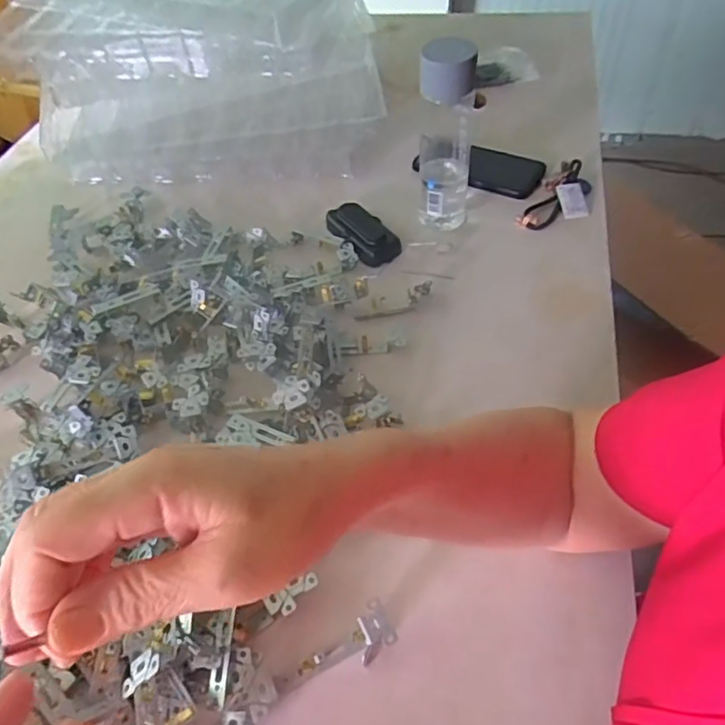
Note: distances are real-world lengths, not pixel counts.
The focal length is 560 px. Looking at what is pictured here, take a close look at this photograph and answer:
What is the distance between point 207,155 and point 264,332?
0.335 meters

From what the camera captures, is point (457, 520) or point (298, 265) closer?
point (457, 520)

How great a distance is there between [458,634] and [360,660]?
0.073 metres

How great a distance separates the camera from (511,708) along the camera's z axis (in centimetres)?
37.4

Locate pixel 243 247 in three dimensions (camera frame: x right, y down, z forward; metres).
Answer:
(-0.151, -0.145, 0.710)

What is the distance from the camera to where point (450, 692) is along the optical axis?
382 millimetres

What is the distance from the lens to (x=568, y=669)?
0.384 m

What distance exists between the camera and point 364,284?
591 mm

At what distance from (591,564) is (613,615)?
1.45 inches

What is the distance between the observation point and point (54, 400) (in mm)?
565

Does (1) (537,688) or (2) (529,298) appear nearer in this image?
(1) (537,688)

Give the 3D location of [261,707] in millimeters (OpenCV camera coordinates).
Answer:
(-66, 225, 367)

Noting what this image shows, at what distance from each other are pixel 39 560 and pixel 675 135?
7.995 ft

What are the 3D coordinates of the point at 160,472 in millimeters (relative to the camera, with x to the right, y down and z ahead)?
(-76, 41, 212)

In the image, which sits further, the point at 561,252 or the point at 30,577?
the point at 561,252

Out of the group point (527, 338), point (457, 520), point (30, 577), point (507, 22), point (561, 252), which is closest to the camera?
point (30, 577)

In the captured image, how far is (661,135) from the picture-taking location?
2107mm

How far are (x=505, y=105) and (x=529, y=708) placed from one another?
888 mm

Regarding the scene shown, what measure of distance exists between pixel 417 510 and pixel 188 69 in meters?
0.633

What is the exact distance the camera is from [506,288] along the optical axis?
2.067 ft

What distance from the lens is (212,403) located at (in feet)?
1.752

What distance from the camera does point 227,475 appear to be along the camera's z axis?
0.221 m

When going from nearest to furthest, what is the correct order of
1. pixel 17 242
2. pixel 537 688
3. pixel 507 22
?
1. pixel 537 688
2. pixel 17 242
3. pixel 507 22
